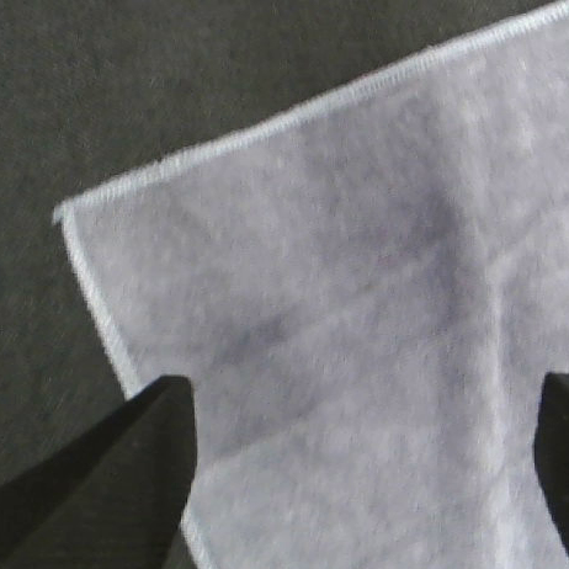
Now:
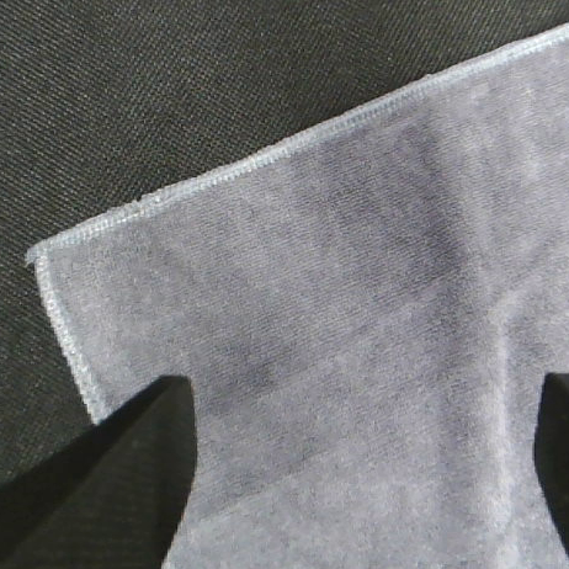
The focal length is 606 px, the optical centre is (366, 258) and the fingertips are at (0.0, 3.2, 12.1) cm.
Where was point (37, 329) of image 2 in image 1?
[64, 282]
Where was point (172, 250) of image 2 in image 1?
[190, 211]
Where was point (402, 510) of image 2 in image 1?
[402, 456]
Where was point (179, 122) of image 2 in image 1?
[197, 91]
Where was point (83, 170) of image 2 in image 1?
[107, 134]
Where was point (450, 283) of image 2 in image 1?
[449, 245]
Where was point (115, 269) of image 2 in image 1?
[137, 227]
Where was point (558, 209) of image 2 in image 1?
[550, 177]
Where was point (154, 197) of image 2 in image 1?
[174, 160]
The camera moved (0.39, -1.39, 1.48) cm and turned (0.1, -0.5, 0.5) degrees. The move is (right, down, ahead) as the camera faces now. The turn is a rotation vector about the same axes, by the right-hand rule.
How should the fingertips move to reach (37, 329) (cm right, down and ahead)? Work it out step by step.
Match in image 1: (64, 282)
Lens distortion: small
Corrected for the turn = (64, 282) rotated by (-0.1, 0.5, -0.5) degrees = (71, 286)
Parallax in y = 286 − 329 = -43 px
Pixels from centre = 286 − 258 = 28 px
Depth = (focal length × move down − pixels from centre × move ahead) / parallax = (606 × (-1.39) − 28 × 1.48) / (-43) = (-842.34 − 41.44) / (-43) = -883.78 / (-43) = 20.6 cm
Right of the camera = (x − centre x) × depth / focal length = (37 − 366) × 20.6 / 606 = -11.2 cm
Down from the camera = (y − centre y) × depth / focal length = (329 − 258) × 20.6 / 606 = 2.4 cm
From the fingertips = (right, down, depth) − fingertips = (-11.2, 2.4, 20.6) − (0.0, 3.2, 12.1) = (-11.2, -0.8, 8.5) cm
Would the fingertips close on that exact spot? no
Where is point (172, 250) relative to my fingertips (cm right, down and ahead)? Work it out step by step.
Match in image 1: (190, 211)
Lens distortion: small
Corrected for the turn = (190, 211) rotated by (-0.1, 0.5, -0.5) degrees = (195, 214)
Parallax in y = 214 − 250 = -36 px
Pixels from centre = 214 − 258 = -44 px
Depth = (focal length × move down − pixels from centre × move ahead) / parallax = (606 × (-1.39) − (-44) × 1.48) / (-36) = (-842.34 − (-65.12)) / (-36) = -777.22 / (-36) = 21.6 cm
Right of the camera = (x − centre x) × depth / focal length = (172 − 366) × 21.6 / 606 = -6.9 cm
Down from the camera = (y − centre y) × depth / focal length = (250 − 258) × 21.6 / 606 = -0.3 cm
From the fingertips = (right, down, depth) − fingertips = (-6.9, -0.3, 21.6) − (0.0, 3.2, 12.1) = (-6.9, -3.5, 9.5) cm
Would the fingertips close on that exact spot? no
